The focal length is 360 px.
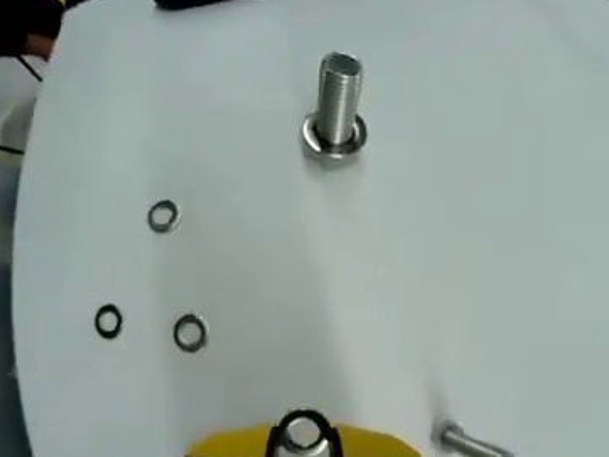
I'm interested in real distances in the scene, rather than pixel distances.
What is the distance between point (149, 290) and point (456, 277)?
16.3 centimetres

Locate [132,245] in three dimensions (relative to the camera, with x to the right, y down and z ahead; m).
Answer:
(-0.096, 0.007, 0.184)

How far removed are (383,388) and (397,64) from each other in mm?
212

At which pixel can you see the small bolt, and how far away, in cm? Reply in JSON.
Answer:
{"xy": [474, 447], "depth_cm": 11.3}

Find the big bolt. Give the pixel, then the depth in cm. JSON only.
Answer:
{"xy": [336, 105], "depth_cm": 16.0}

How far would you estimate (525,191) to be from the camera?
0.20 m

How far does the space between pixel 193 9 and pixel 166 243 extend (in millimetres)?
224

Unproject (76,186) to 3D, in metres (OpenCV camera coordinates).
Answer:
(-0.147, -0.032, 0.200)

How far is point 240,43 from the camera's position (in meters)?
0.24

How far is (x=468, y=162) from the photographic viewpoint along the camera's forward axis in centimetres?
20.5

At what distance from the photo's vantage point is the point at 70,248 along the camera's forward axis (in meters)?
0.18

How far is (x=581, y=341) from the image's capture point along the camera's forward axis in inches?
6.42

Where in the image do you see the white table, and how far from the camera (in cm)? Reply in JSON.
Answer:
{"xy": [547, 198], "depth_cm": 19.8}

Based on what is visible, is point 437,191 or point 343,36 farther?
point 343,36

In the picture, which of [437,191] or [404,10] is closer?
[437,191]

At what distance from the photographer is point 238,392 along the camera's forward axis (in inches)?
6.15

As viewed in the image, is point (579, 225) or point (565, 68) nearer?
point (579, 225)

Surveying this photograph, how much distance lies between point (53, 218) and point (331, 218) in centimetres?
17.6

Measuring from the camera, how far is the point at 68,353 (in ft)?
0.53

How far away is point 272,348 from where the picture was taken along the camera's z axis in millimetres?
164
